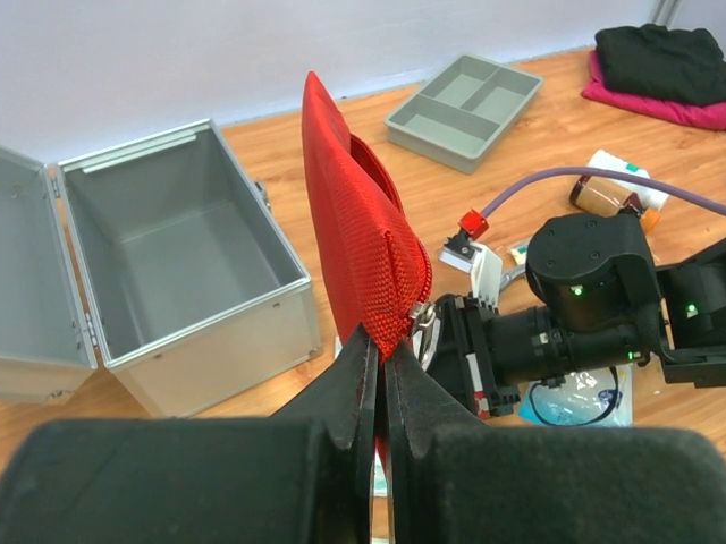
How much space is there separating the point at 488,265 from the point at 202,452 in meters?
0.396

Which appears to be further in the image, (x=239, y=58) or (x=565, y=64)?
(x=565, y=64)

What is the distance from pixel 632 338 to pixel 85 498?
1.135 ft

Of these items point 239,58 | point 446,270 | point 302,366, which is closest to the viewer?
point 302,366

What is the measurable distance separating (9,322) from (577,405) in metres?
0.454

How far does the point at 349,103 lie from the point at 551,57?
376mm

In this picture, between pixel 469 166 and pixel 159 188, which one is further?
pixel 469 166

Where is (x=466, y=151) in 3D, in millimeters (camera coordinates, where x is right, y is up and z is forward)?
(143, 166, 669)

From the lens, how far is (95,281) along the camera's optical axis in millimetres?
415

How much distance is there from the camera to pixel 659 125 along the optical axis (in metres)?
0.706

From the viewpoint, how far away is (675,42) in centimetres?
73.6

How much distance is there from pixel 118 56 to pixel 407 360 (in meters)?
0.672

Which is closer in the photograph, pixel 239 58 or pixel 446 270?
pixel 446 270

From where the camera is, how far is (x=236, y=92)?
0.716m

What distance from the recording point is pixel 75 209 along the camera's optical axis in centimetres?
46.5

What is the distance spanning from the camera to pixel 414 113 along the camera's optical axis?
71.7cm

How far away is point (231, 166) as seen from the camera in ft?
1.614

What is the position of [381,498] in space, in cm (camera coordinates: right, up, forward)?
(0.4, -5.1, 10.9)

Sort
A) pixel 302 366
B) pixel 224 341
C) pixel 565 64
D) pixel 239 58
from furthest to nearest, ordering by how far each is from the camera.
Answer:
1. pixel 565 64
2. pixel 239 58
3. pixel 302 366
4. pixel 224 341

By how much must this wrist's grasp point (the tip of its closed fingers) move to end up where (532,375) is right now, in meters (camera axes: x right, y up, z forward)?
(0.122, -0.058, 0.213)

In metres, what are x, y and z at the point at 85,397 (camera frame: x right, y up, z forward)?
(-0.256, -0.116, 0.458)

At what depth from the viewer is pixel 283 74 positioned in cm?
72.2

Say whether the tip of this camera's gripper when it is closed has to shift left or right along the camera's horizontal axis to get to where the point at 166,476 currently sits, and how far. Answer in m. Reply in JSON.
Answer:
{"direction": "left", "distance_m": 0.018}

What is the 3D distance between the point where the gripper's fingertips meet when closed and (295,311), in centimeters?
26.6

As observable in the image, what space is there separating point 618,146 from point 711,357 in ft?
1.539

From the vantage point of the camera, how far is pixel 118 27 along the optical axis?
604 mm

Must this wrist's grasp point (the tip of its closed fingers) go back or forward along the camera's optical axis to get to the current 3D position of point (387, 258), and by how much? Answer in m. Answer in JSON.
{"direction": "back", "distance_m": 0.032}
